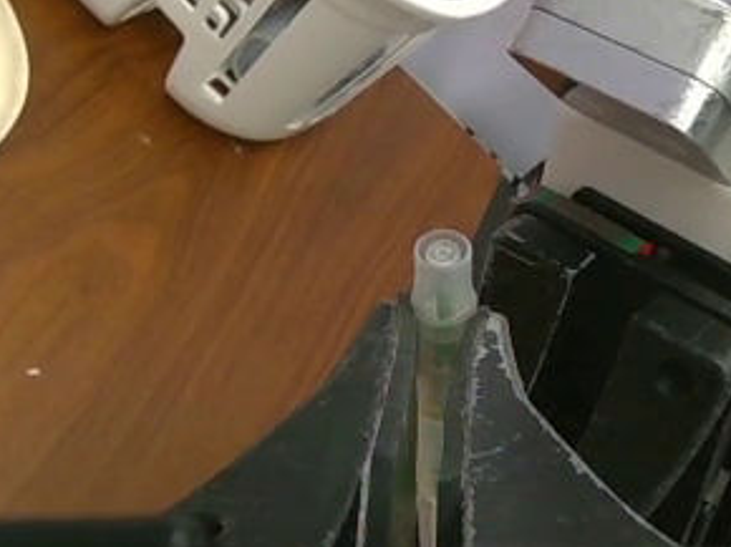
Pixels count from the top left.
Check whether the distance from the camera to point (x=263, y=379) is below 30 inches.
Yes.
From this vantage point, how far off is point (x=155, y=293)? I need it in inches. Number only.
19.7
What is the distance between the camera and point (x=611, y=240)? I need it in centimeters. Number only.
20.1
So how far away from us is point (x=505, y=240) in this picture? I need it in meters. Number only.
0.202
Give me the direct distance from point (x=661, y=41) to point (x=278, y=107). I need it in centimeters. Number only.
41.9
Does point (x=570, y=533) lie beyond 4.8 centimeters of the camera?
No.
